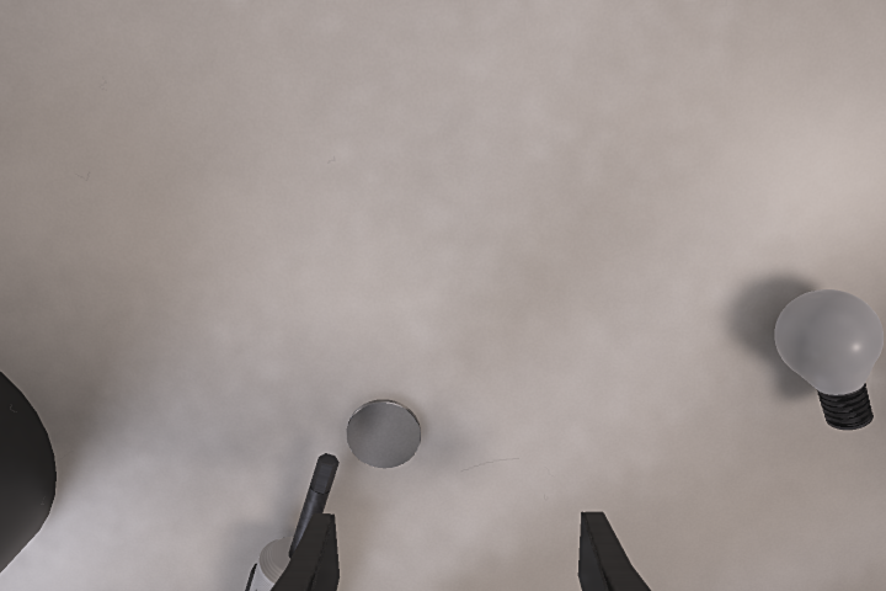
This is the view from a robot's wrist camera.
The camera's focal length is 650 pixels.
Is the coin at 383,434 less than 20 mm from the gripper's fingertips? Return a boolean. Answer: False
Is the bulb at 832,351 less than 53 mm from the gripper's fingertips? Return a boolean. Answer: False
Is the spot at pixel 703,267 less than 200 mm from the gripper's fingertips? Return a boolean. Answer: True
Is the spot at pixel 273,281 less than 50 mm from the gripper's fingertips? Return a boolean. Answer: False
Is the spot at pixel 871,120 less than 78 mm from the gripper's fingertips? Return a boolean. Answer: False
